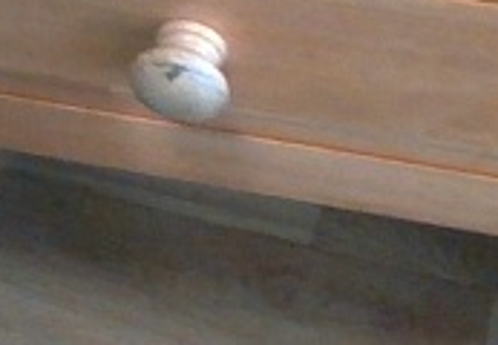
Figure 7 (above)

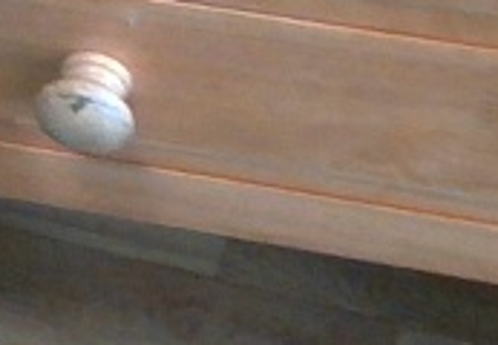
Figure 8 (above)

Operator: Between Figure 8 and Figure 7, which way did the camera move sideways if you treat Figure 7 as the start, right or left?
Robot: right
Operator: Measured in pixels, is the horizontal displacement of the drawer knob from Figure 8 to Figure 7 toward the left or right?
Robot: right
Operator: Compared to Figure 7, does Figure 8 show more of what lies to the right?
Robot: yes
